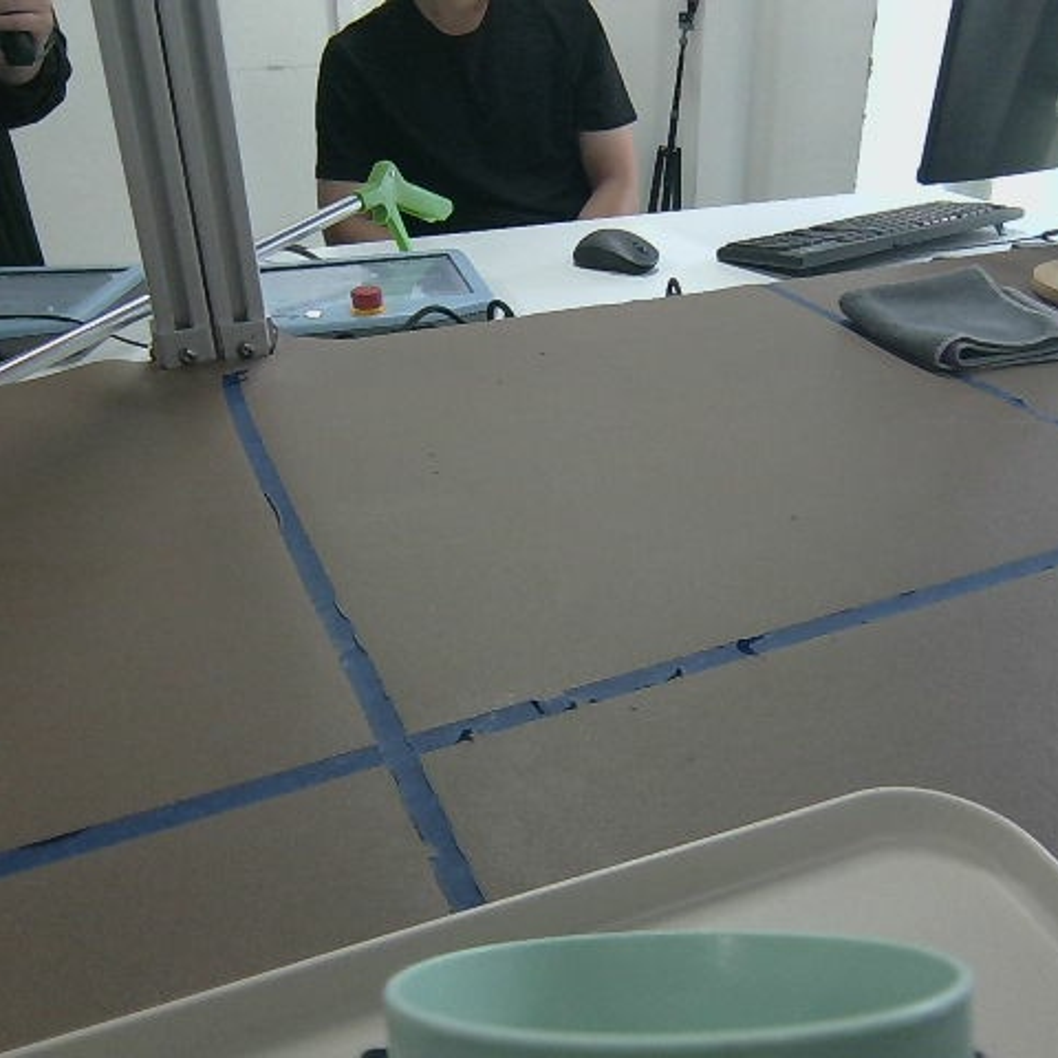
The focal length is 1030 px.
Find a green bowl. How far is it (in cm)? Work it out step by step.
Position in the image: (594, 992)
Endpoints: (384, 995), (970, 995)
Size in pixels = 970 - 384 = 586 px
Physical size: about 9.4 cm
Depth = focal length * physical size / size in pixels = 1030 * 9.4 / 586 = 16.5 cm
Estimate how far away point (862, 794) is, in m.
0.279
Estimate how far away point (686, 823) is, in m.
0.292
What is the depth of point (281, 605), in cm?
38.9
